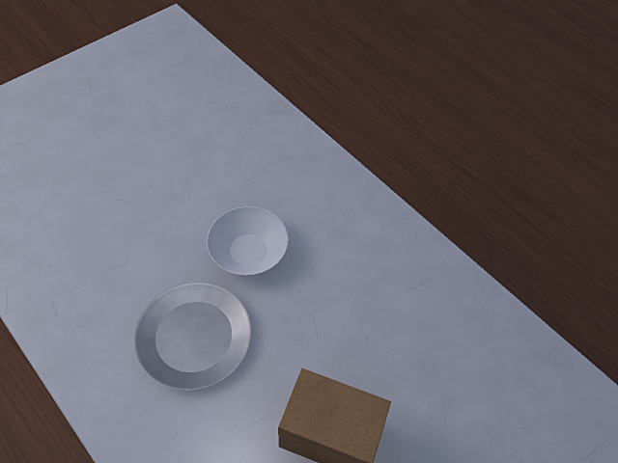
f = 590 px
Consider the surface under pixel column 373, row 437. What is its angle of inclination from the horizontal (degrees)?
about 0 deg
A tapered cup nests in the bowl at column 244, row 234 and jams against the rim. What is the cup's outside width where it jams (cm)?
about 11 cm
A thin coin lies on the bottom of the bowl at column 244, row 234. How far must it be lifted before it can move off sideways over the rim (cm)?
about 3 cm
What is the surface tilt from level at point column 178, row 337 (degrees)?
about 0 deg
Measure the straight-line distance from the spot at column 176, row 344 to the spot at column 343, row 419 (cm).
about 26 cm
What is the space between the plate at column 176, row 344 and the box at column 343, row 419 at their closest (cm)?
about 8 cm
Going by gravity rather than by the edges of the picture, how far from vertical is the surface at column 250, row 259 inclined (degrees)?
about 89 deg
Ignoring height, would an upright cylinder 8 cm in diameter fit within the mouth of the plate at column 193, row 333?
yes
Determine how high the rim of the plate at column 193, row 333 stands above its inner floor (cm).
about 1 cm
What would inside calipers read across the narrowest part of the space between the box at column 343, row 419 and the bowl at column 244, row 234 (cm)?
about 17 cm
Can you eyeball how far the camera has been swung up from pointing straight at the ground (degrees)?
about 33 deg
